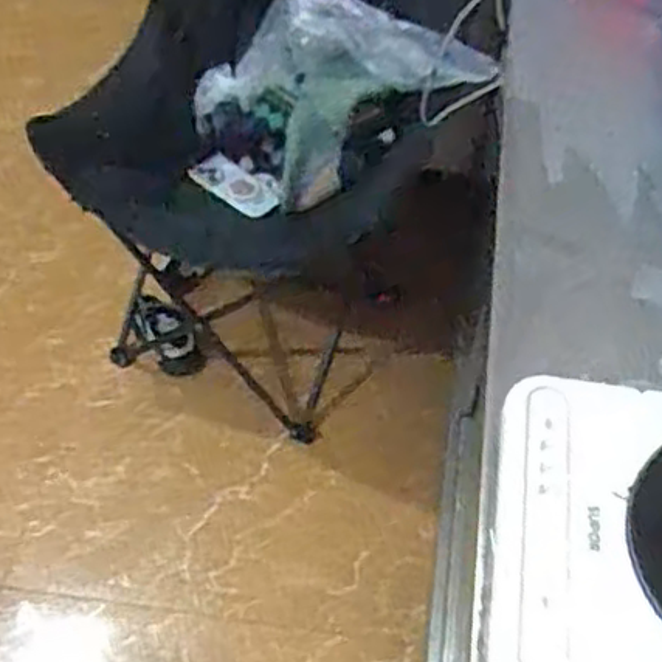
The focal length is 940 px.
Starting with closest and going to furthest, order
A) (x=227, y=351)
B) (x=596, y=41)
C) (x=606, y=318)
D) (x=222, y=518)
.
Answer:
1. (x=606, y=318)
2. (x=596, y=41)
3. (x=222, y=518)
4. (x=227, y=351)

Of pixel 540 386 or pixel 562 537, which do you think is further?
pixel 540 386

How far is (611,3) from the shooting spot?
1.157 metres

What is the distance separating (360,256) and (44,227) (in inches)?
23.61

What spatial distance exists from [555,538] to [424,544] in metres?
0.843

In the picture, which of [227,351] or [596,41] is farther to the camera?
[227,351]

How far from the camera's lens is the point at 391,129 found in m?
1.496

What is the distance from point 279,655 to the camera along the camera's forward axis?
1.304 meters

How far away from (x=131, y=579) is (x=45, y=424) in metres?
0.327

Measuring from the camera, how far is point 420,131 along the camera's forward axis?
149.9 centimetres

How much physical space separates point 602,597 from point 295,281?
1.102 m

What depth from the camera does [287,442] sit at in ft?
5.023

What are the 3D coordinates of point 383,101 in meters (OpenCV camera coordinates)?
(0.077, -0.334, 1.493)

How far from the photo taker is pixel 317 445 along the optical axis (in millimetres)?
1527

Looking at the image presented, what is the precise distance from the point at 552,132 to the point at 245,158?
67.1 cm

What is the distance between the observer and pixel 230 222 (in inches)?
61.06

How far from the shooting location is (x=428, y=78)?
146.4cm

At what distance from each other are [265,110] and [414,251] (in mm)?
342

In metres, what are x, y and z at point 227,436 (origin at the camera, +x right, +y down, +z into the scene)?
(-0.170, 0.174, 1.528)

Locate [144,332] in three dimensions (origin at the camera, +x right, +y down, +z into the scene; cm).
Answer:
(-31.7, 0.7, 161.6)

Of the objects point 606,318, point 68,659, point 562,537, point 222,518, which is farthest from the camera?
point 222,518

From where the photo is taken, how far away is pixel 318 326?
1.650 meters

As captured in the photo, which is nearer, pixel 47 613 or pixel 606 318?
pixel 606 318
